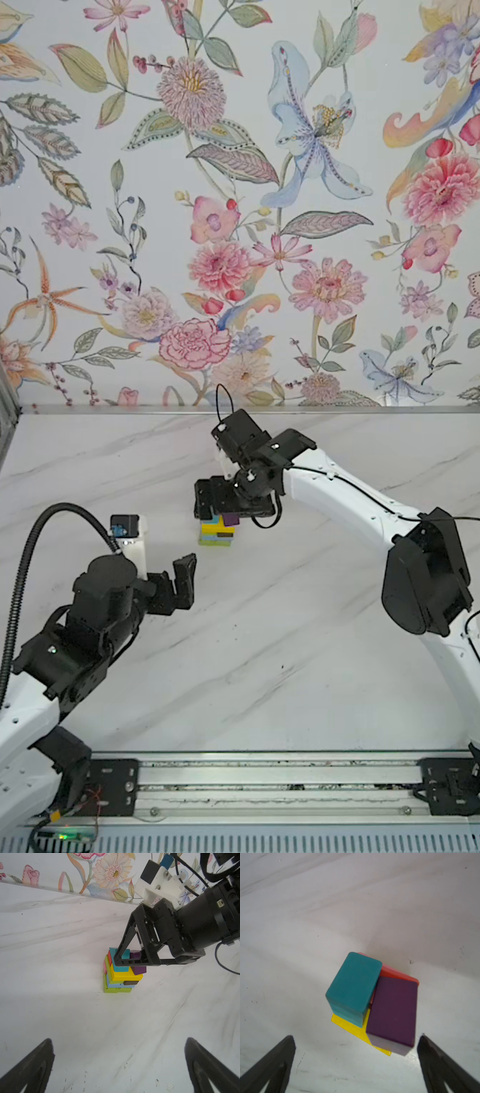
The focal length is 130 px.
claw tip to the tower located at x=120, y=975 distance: 16.6 cm
